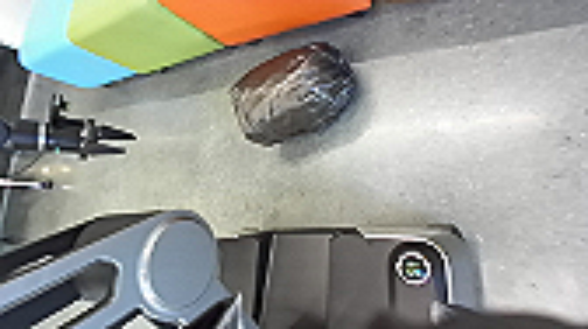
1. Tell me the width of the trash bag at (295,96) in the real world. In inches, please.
8.9in.
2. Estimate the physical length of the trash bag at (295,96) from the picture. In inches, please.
13.7in.
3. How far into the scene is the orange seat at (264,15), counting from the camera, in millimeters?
984mm.
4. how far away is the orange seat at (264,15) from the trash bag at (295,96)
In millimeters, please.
326mm.
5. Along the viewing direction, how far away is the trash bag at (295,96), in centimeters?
85.1cm.
